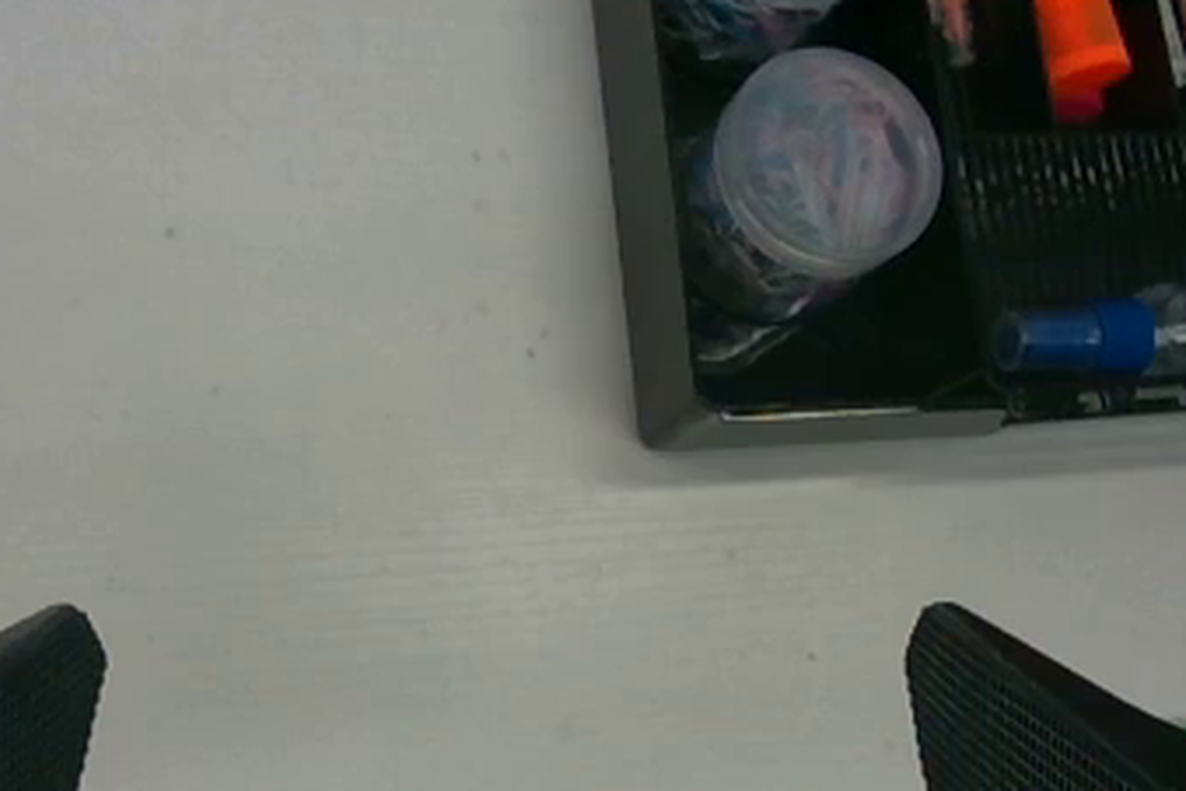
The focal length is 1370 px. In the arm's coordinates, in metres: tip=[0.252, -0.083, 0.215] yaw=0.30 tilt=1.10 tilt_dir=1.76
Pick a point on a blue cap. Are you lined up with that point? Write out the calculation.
Blue cap: at (1107, 337)
Spot straight below the gripper: (350, 771)
Error right in the image ≈ 0.206 m
Error up in the image ≈ 0.120 m
Image right, in the arm's axes = (cos(yaw), sin(yaw)) = (cos(0.30), sin(0.30)) = (0.955, 0.296)
Image up, in the arm's axes = (-sin(yaw), cos(yaw)) = (-0.296, 0.955)
Move = error right × image right + error up × image up = 0.206 × (0.955, 0.296) + 0.120 × (-0.296, 0.955) = (0.161, 0.176) m
Goal = tip + move = (0.252, -0.083) + (0.161, 0.176) = (0.413, 0.093) m
Length of the move = √(0.161² + 0.176²) = 0.239 m
Lined up (within 0.02 m)? 0.239 ≥ 0.02, so no
